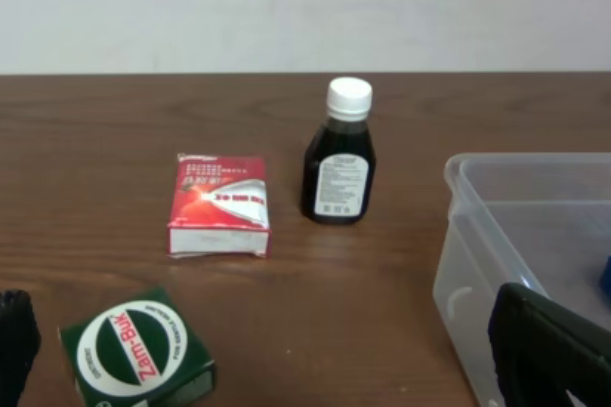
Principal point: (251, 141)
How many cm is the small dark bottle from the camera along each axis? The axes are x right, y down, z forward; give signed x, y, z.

6.2, 1.0, 34.1

